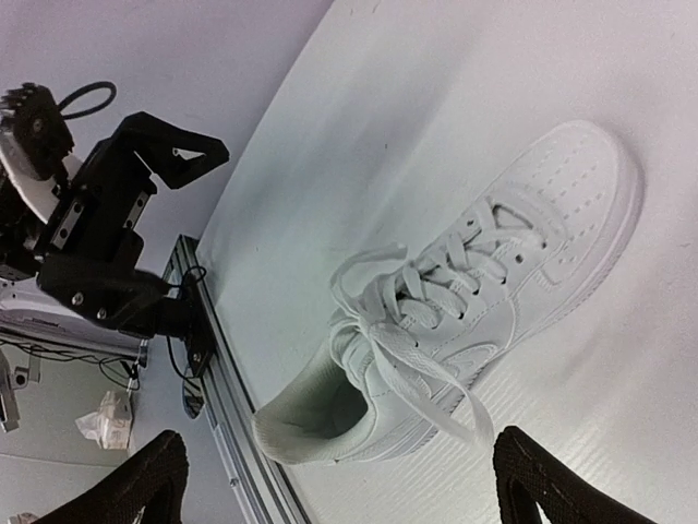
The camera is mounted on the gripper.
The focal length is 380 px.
<question>Give me the depth of point 466,404. I need it in centimeters. A rough figure will do.</question>
<answer>Around 23 centimetres</answer>
<question>Give me the depth of point 299,226. I need it in centimeters. A rough figure will do.</question>
<answer>Around 44 centimetres</answer>
<question>Give me the depth of point 479,477. I need it in centimeters. A rough figure will do.</question>
<answer>Around 21 centimetres</answer>
<question>Give me the depth of point 335,39. I need it in centimeters. A rough figure will do.</question>
<answer>Around 51 centimetres</answer>
<question>Give me the depth of point 248,209. I need it in centimeters. A rough figure will do.</question>
<answer>Around 56 centimetres</answer>
<question>Give me the depth of point 303,18. I need it in centimeters. A rough figure will do.</question>
<answer>Around 56 centimetres</answer>
<question>Is point 244,236 nearer than 40 centimetres to the camera or not?</question>
<answer>Nope</answer>
<question>How far are point 466,404 and point 248,209 from each other (centimeters)? A rough figure will do.</question>
<answer>Around 44 centimetres</answer>
